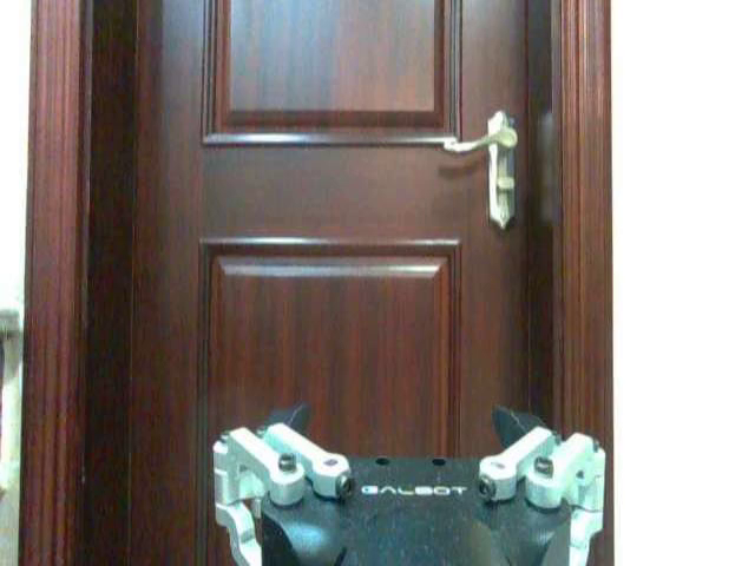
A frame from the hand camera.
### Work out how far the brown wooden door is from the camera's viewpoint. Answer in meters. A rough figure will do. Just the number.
0.66

